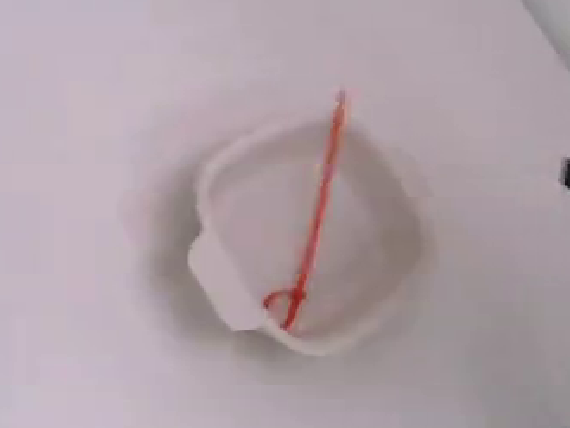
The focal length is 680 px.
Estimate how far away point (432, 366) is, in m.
0.50
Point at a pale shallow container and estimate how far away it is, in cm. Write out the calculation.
Pixel: (258, 188)
Edge pixels: (245, 136), (360, 339)
Span in pixels = sqrt((360 - 245)^2 + (339 - 136)^2) = 233 px
Physical span ≈ 15.0 cm
Distance = focal length * physical span / span in pixels = 680 * 15.0 / 233 = 43.8 cm
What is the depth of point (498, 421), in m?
0.52
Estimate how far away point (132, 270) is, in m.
0.40
